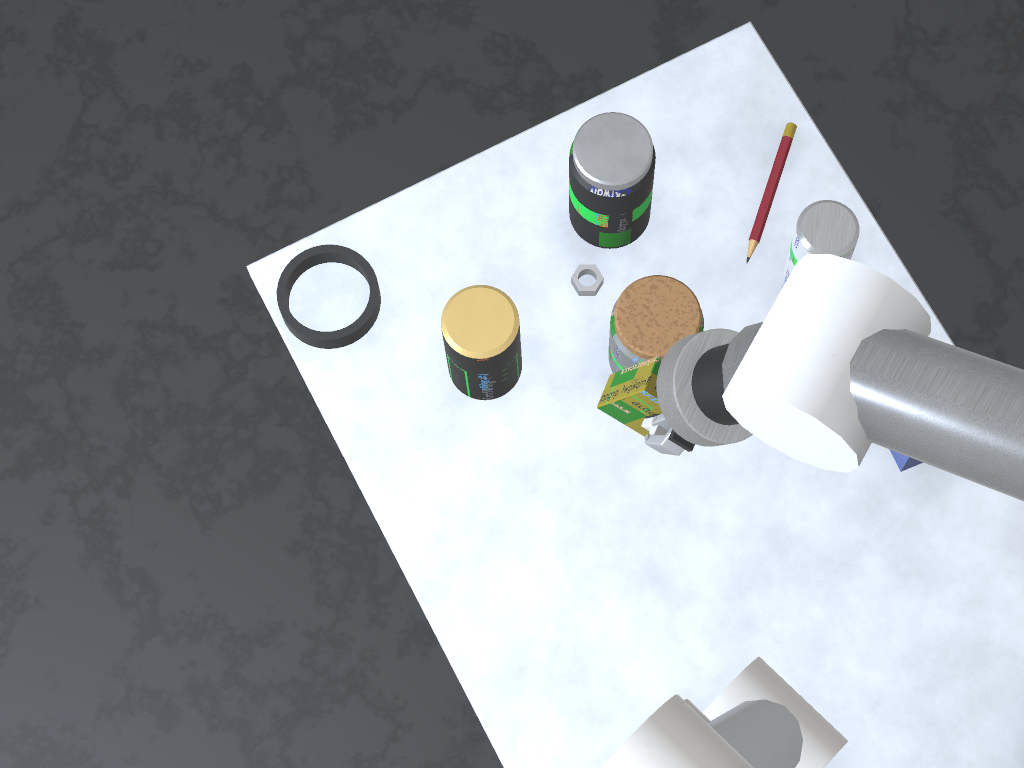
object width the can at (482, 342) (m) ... 0.06
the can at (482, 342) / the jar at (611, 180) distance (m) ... 0.18
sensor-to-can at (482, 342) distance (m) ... 1.69
